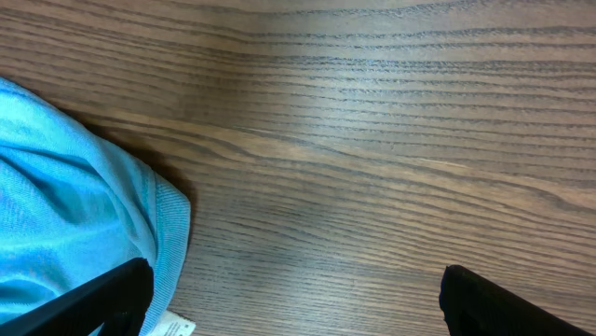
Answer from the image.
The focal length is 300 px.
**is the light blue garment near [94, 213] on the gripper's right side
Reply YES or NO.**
NO

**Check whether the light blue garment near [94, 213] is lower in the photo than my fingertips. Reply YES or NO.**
NO

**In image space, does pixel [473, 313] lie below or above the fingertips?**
below

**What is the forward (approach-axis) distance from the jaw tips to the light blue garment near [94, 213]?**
7.1 cm

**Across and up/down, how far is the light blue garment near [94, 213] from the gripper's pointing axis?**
11.5 cm left, then 2.5 cm down

